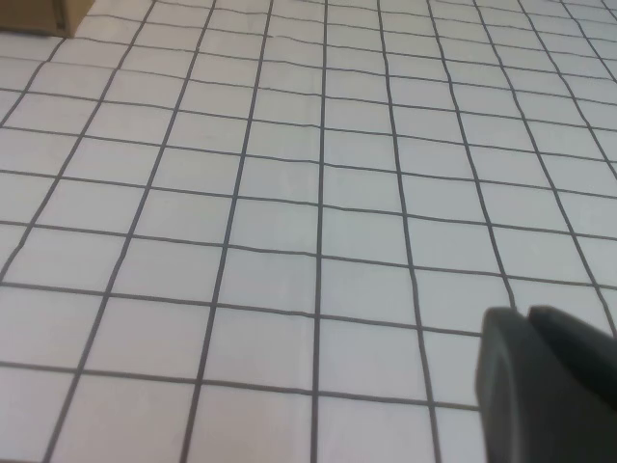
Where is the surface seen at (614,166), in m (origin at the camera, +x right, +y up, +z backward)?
(0.209, 0.048, -0.391)

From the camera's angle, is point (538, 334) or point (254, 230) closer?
point (538, 334)

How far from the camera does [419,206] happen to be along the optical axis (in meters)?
0.339

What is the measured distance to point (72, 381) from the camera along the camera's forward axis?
9.33 inches

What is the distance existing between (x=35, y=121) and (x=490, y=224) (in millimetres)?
280

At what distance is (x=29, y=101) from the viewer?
1.232 feet

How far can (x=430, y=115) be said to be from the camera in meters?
0.414

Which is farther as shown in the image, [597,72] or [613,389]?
[597,72]

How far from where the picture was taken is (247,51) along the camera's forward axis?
0.454m

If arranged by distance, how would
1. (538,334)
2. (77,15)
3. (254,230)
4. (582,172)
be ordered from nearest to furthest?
(538,334)
(254,230)
(582,172)
(77,15)

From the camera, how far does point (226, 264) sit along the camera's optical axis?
0.291 meters

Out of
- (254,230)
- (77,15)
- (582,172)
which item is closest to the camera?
(254,230)

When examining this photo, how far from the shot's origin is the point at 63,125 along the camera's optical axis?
36.0 centimetres

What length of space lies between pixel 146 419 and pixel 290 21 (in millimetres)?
376

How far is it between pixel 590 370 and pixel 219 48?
41.4 cm

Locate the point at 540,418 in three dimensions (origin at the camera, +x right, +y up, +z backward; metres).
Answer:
(0.028, -0.021, -0.068)

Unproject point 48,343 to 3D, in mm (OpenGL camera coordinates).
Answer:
(-106, -45, -248)

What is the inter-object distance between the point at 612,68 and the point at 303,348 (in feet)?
1.324

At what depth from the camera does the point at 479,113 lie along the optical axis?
0.423 meters

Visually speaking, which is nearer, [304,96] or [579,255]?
[579,255]

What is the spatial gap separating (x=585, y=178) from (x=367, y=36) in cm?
21.7

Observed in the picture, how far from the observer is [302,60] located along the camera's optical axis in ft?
1.485

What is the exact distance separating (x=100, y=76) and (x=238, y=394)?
0.875ft
